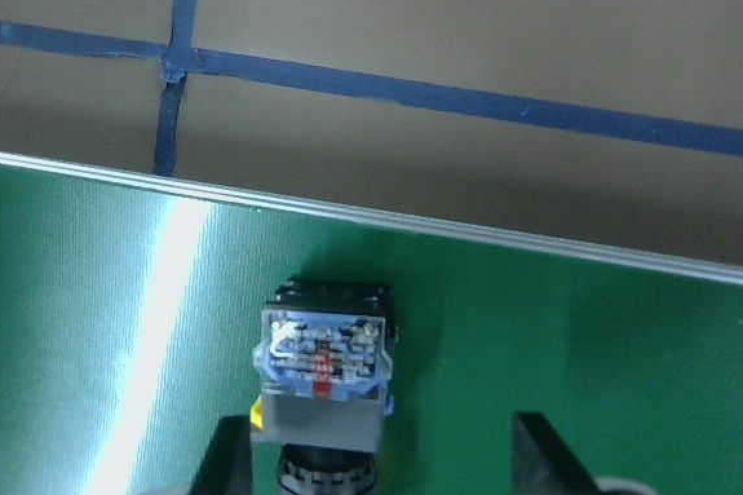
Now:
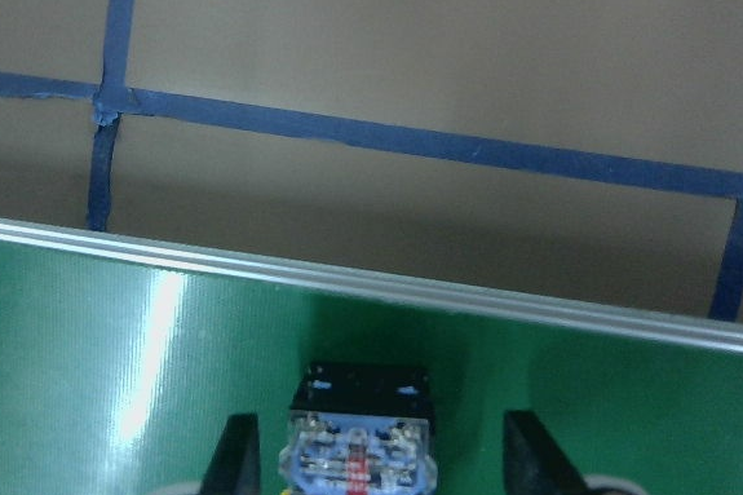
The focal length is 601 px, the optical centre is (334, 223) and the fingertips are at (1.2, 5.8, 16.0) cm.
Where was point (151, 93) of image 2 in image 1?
[216, 53]
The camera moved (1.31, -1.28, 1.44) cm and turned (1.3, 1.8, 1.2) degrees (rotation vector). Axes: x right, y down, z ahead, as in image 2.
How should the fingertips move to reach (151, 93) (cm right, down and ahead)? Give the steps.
In image 1: (216, 53)
Lens distortion: small
With the camera's turn undone = (216, 53) rotated by (-1.3, -1.8, -1.2) degrees = (194, 69)
Disparity in x = 194 - 151 = 43 px
Pixels from centre = 194 - 334 = -140 px
Depth = (focal length * move right - pixels from centre * move ahead) / disparity = (601 * 1.31 - (-140) * 1.44) / 43 = (787.31 - (-201.6)) / 43 = 988.91 / 43 = 23.0 cm
Right of the camera = (x - centre x) * depth / focal length = (151 - 334) * 23.0 / 601 = -7.0 cm
Down from the camera = (y - centre y) * depth / focal length = (93 - 223) * 23.0 / 601 = -5.0 cm
Offset = (right, down, depth) - fingertips = (-7.0, -5.0, 23.0) - (1.2, 5.8, 16.0) = (-8.2, -10.8, 7.0) cm
Would the fingertips close on that exact spot? no
